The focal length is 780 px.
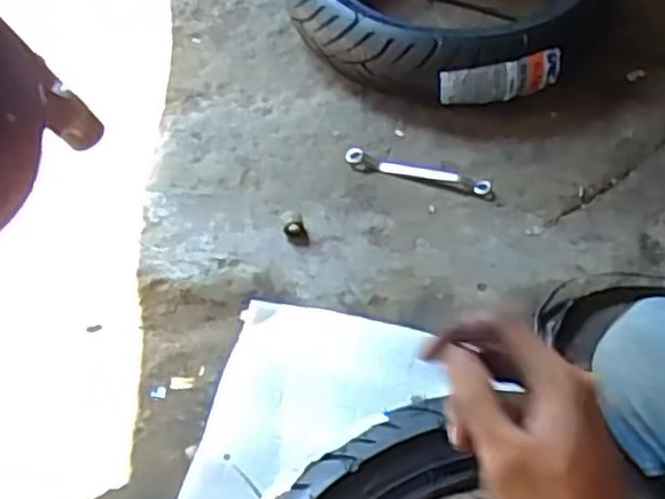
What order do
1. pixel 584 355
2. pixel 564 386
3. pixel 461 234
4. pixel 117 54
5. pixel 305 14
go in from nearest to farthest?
1. pixel 564 386
2. pixel 584 355
3. pixel 461 234
4. pixel 305 14
5. pixel 117 54

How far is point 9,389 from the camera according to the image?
84.1 centimetres

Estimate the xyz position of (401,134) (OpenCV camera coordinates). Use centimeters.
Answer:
(9.7, -16.0, 107.3)

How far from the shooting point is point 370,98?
3.650 feet

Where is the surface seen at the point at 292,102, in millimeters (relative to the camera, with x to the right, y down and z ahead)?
(-57, -213, 1123)

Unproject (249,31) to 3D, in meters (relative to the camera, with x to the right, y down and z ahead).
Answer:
(-0.136, -0.357, 1.262)

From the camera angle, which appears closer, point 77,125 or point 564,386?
point 564,386

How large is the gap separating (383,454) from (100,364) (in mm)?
410

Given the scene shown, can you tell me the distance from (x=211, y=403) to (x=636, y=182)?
1.963ft

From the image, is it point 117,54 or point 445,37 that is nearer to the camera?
point 445,37

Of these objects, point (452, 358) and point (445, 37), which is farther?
point (445, 37)

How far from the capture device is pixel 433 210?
38.57 inches

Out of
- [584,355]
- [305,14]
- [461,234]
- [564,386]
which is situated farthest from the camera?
[305,14]

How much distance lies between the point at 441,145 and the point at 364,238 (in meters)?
0.194

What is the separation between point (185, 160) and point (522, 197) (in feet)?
1.452

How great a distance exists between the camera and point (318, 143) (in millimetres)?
1047

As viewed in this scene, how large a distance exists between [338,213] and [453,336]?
0.556 meters

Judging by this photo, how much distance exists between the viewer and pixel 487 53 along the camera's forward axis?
101.9 cm

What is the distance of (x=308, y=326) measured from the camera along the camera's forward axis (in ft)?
2.712

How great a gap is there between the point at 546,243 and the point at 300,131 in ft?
1.205

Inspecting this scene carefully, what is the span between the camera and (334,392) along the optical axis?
2.607ft

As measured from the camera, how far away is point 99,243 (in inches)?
37.87

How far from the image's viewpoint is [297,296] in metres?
0.897
